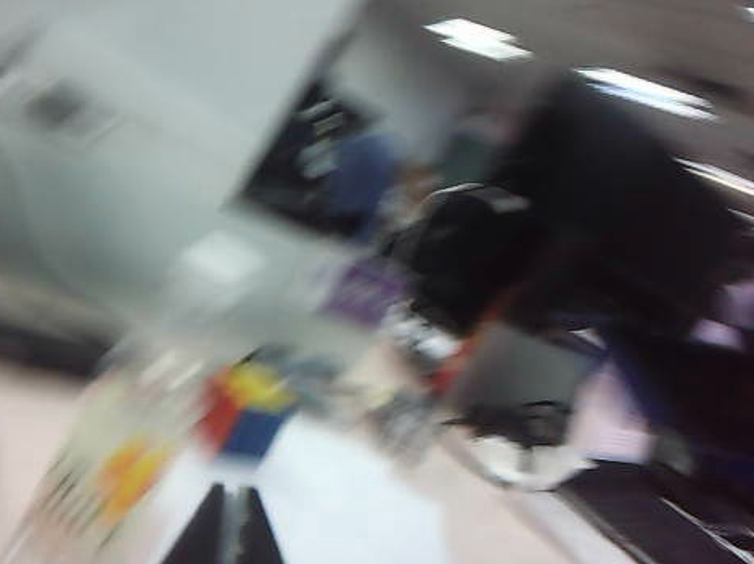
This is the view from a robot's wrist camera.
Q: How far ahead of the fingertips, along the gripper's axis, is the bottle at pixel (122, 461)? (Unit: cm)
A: 20.8
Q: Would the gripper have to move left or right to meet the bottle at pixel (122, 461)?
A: left
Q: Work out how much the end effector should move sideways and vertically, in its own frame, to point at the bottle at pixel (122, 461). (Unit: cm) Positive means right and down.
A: [-8.9, 22.8]
